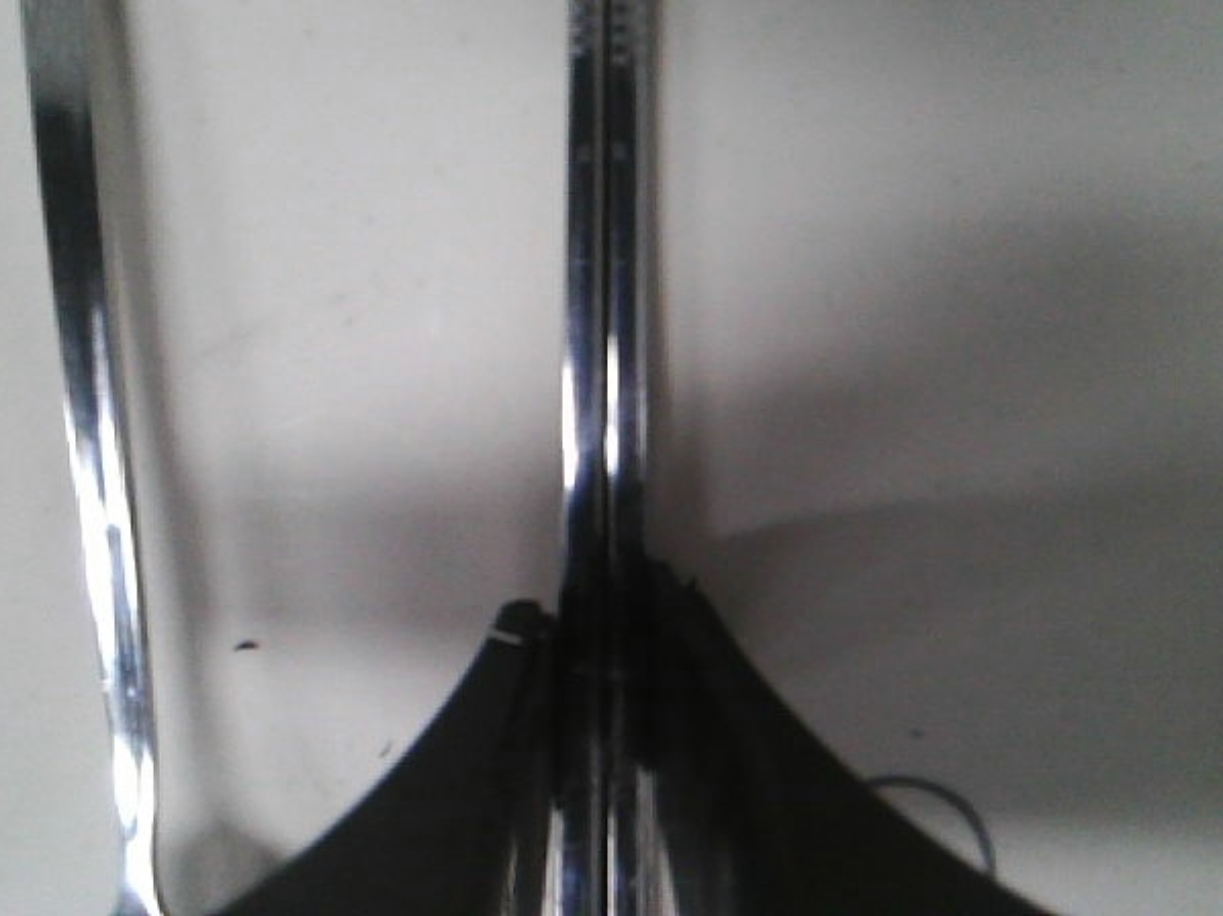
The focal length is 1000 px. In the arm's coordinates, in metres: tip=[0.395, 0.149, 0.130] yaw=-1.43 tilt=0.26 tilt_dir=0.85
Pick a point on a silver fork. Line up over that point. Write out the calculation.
Silver fork: pixel (54, 11)
Spot straight below the gripper: (622, 662)
Offset right in the picture ≈ -0.064 m
Offset up in the picture ≈ 0.078 m
Picture right, in the arm's axes = (cos(yaw), sin(yaw)) = (cos(-1.43), sin(-1.43)) = (0.140, -0.990)
Picture up, in the arm's axes = (-sin(yaw), cos(yaw)) = (0.990, 0.140)
Move = offset right * picture right + offset up * picture up = -0.064 * (0.140, -0.990) + 0.078 * (0.990, 0.140) = (0.068, 0.074) m
Target = tip + move = (0.395, 0.149) + (0.068, 0.074) = (0.463, 0.223) m
Distance to move = sqrt(0.068^2 + 0.074^2) = 0.100 m
Lined up before moving (within 0.02 m)? 0.100 >= 0.02, so no
